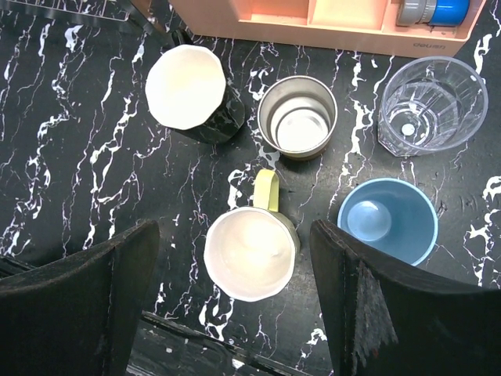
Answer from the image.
Prompt: If the picture loses rows of pixels from its bottom, does the blue cup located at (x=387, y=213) outlast the black mug?
Response: no

Prompt: In a horizontally flipped copy of this photo, which side of the blue cup would the black mug be on: right or left?
Response: right

Prompt: To put the blue cup on the opposite side of the black mug in the camera's view, should it be moved right or left?
Response: left

Prompt: If the screen darkens row by row starting at the top, which of the blue cup or the black mug goes dark first?
Response: the black mug

